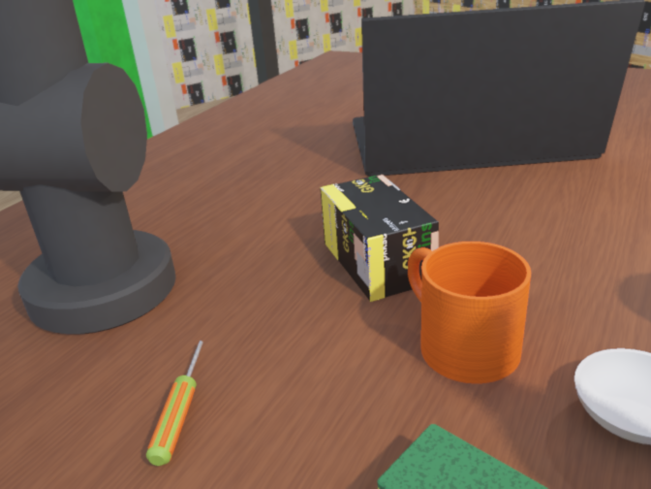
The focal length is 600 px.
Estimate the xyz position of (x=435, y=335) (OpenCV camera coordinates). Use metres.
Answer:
(0.084, 0.069, 0.453)

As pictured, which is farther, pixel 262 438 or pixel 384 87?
pixel 384 87

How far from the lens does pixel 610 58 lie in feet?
2.328

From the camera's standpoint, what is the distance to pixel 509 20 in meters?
0.675

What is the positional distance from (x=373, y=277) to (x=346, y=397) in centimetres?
12.7

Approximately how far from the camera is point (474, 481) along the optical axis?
0.342 meters

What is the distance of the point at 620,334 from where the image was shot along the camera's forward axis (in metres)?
0.491

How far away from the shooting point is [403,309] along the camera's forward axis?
54.2cm

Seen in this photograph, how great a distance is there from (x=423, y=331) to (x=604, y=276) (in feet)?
0.702

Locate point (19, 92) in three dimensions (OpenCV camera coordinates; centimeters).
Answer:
(-23.1, -11.5, 46.3)

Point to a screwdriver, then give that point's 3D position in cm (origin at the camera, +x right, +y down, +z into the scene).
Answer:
[172,417], at (-10.7, 12.2, 42.6)

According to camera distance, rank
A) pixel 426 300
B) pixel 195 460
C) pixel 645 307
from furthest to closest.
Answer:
pixel 645 307
pixel 426 300
pixel 195 460

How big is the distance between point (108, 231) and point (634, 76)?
102.0 cm

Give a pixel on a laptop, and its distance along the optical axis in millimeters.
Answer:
(492, 85), 725 millimeters

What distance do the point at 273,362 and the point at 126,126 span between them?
0.238 metres

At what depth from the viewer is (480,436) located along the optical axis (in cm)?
41.1

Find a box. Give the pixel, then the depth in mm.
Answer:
(376,233), 529 mm

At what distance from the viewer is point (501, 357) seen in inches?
17.51

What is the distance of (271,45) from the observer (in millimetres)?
2422

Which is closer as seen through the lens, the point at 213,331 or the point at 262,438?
the point at 262,438
